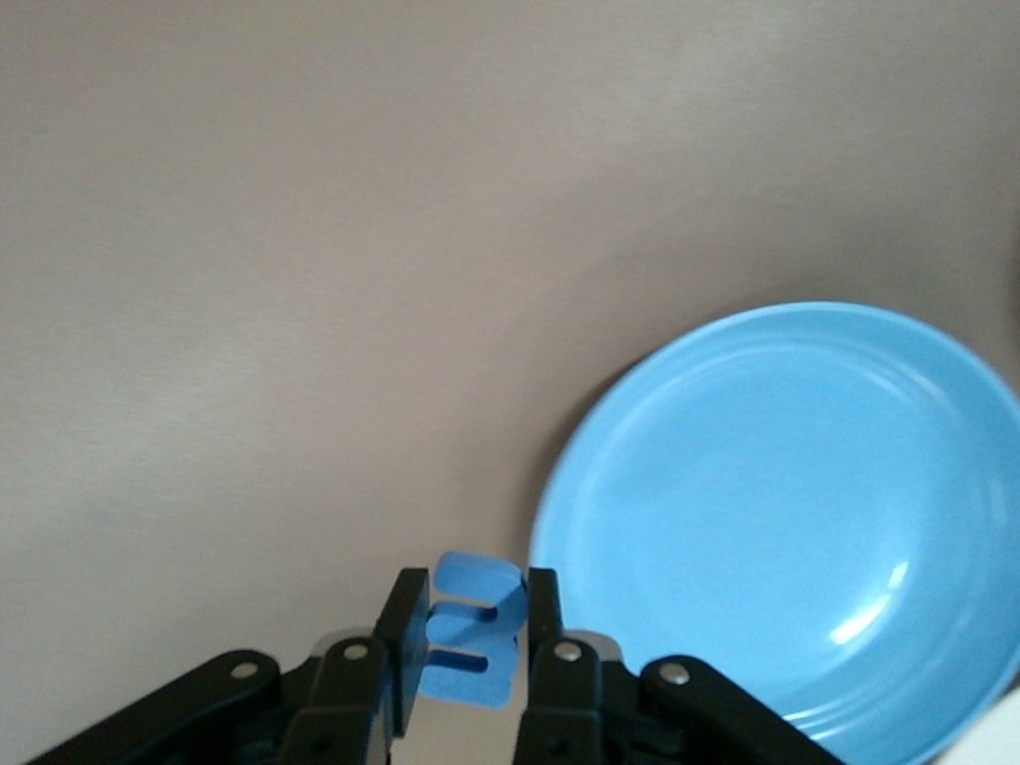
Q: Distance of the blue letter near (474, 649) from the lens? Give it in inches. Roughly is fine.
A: 6 in
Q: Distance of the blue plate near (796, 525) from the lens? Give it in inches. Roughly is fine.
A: 10 in
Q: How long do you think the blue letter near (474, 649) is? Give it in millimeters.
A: 37 mm
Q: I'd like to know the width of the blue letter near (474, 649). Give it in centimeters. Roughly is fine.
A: 2 cm
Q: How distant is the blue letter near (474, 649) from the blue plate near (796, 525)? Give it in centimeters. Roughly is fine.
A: 15 cm
